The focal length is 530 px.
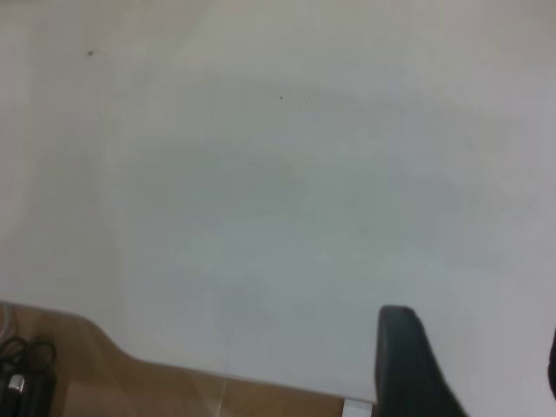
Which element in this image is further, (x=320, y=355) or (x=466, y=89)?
(x=466, y=89)

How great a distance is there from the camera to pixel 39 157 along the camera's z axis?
47.6cm

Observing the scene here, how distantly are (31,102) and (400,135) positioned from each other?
0.34 meters

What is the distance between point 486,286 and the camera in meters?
0.43

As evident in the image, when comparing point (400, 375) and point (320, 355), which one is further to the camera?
point (320, 355)

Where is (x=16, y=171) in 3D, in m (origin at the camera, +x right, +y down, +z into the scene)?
(-0.226, -0.037, 0.471)

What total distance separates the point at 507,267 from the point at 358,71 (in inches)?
8.75

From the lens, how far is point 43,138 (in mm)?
483

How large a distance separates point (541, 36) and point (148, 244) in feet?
1.39

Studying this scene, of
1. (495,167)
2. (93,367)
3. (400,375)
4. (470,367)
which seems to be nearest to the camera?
(400,375)

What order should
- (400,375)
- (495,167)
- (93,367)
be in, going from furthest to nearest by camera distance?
(93,367)
(495,167)
(400,375)

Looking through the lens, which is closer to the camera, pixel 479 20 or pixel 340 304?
pixel 340 304

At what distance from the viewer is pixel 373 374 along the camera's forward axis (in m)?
0.40

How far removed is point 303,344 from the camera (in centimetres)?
41.1

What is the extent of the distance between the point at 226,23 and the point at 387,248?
27.5cm

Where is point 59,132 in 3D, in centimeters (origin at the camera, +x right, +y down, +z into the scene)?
(-19.5, -7.3, 48.5)

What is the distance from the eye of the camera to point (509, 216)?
0.45 meters

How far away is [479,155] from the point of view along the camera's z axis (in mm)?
471

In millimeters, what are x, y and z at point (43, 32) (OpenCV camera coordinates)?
(-227, -179, 527)

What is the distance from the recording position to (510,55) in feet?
1.68

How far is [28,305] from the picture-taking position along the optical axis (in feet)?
1.40

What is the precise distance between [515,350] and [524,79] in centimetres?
25.4

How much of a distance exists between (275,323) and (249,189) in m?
0.12
